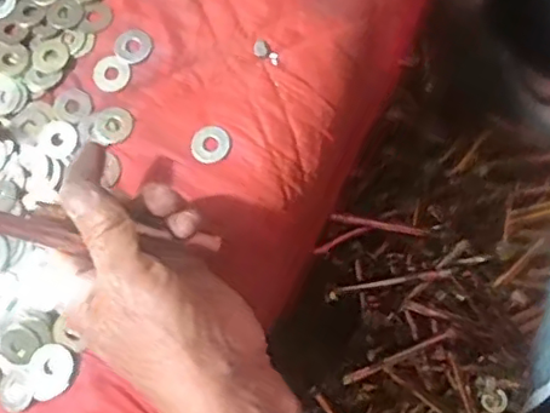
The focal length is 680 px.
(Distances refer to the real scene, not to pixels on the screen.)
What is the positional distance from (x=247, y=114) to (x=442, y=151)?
352mm

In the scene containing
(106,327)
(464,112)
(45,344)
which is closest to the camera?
(106,327)

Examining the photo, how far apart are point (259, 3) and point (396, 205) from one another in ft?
0.922

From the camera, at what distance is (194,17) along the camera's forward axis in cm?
40.2

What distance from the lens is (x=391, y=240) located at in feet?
2.039

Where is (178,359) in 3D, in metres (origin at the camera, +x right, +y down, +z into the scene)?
(-0.038, 0.060, 0.280)

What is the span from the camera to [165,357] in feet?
0.920

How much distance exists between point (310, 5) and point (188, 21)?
74 millimetres

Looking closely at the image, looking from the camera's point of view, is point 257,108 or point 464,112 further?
point 464,112

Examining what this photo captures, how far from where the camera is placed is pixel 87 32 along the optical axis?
1.341ft

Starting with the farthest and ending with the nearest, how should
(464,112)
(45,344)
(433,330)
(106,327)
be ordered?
(464,112) > (433,330) > (45,344) > (106,327)

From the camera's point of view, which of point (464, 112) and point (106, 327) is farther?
point (464, 112)

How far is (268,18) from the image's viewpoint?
0.394 meters

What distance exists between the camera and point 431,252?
0.616 meters

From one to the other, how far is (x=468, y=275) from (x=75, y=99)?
15.51 inches

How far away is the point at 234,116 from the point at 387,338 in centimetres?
30.7

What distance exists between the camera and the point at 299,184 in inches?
15.31

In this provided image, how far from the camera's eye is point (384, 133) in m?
0.659

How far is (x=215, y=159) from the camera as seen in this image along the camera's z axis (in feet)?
1.257

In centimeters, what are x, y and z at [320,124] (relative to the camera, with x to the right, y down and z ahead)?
(2.7, -4.8, 39.1)

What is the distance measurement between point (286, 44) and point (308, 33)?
0.015 m

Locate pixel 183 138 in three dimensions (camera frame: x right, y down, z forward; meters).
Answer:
(-0.052, -0.039, 0.390)
